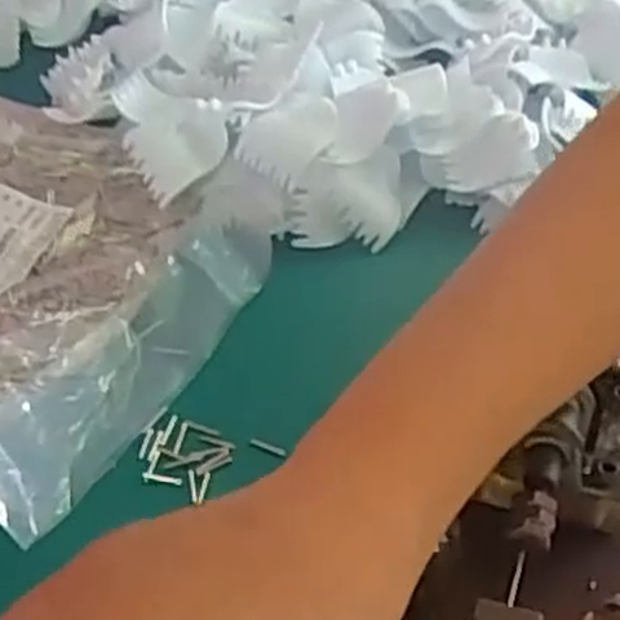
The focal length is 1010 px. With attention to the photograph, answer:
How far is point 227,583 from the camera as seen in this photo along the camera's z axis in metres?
0.248

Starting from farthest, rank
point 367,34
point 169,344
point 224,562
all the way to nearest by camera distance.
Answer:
point 367,34, point 169,344, point 224,562

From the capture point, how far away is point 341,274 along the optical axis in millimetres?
471

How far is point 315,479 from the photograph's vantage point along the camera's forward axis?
0.889 ft

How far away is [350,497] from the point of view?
264 millimetres

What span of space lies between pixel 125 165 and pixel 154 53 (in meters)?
0.088

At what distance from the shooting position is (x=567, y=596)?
0.338 meters

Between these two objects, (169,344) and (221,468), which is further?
(169,344)

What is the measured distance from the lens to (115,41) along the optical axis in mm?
581

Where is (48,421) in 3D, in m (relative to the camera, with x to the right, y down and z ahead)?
(-0.104, 0.045, 0.401)

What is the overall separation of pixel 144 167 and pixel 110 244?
42mm

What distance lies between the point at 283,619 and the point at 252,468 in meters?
0.151

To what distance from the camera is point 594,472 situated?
13.64 inches

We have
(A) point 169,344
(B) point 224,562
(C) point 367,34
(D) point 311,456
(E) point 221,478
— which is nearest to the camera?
(B) point 224,562

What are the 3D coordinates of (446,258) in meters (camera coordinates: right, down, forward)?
(0.063, -0.022, 0.478)

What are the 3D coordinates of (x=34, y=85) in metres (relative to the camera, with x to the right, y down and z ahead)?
(-0.151, -0.120, 0.576)

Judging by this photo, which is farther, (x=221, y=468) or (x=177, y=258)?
(x=177, y=258)

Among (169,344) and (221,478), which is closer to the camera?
(221,478)

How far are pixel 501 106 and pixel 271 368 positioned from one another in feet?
0.551

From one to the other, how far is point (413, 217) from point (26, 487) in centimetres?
22.3

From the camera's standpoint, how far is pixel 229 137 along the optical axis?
494mm

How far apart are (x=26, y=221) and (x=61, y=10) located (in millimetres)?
181

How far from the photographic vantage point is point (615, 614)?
335mm
